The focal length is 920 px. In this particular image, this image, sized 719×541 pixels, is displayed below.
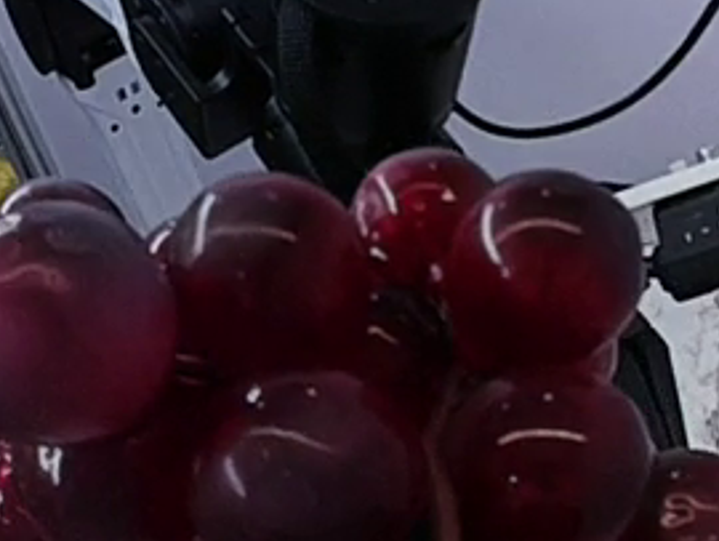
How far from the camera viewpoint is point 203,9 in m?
0.300

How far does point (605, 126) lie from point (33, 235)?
30.64 inches

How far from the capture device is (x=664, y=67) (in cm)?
70.2

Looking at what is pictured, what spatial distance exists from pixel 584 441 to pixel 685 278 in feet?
0.493

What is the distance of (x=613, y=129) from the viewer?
807 millimetres

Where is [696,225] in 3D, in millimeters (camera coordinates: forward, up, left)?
(220, 10, -84)

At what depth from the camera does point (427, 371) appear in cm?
9.8

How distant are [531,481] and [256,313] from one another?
0.031 m

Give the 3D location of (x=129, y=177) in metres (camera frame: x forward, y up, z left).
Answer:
(0.596, 0.059, 0.153)

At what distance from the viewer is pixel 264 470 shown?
0.266 ft

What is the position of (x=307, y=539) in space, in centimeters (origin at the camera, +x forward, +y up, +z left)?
(8.0, -2.4, 0.5)

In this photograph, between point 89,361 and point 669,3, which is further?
point 669,3

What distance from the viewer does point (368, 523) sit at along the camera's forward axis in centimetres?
8.1

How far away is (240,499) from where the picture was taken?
82 millimetres

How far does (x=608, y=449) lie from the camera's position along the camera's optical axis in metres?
0.088

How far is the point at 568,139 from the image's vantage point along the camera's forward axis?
2.686 ft

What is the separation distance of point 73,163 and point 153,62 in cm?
65.2

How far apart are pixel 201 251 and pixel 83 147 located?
2.864 ft

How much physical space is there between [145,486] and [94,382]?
1.5cm
